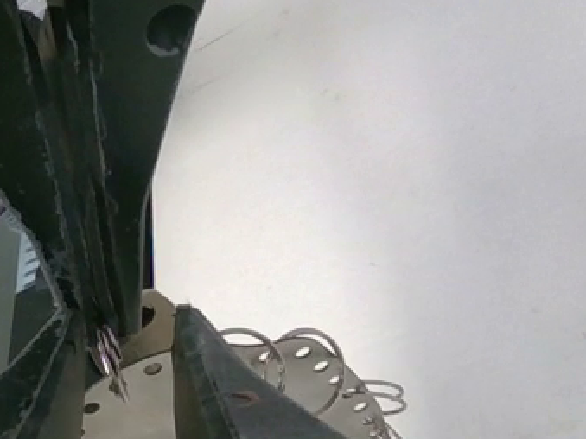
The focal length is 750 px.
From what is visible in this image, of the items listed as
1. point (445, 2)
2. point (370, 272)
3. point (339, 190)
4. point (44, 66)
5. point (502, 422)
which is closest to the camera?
point (44, 66)

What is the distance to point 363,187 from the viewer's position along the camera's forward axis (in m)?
0.440

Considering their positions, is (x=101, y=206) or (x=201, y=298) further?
(x=201, y=298)

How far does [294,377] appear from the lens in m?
0.178

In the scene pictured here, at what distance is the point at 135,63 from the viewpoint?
0.360 ft

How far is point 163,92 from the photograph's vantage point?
116 millimetres

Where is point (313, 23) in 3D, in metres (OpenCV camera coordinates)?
(0.011, -0.135, 0.530)

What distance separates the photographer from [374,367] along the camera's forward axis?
1.254 feet

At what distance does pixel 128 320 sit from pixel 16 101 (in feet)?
0.201

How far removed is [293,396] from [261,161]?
12.69 inches

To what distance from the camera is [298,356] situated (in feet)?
0.588

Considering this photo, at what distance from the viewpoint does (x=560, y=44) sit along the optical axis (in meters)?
0.425

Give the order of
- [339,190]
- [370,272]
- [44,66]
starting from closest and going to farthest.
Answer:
[44,66], [370,272], [339,190]

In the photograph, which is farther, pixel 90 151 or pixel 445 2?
pixel 445 2

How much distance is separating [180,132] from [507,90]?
22.7cm

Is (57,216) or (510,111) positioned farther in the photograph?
(510,111)

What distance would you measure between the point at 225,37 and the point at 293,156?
14.7cm

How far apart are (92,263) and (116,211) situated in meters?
0.013

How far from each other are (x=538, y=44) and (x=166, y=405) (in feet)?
1.090

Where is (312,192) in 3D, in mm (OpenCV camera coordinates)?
(9, -16, 457)

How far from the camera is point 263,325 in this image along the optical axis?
0.427 meters

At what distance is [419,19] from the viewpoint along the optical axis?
483 millimetres

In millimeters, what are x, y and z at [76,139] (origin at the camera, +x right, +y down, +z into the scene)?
(-35, -13, 118)
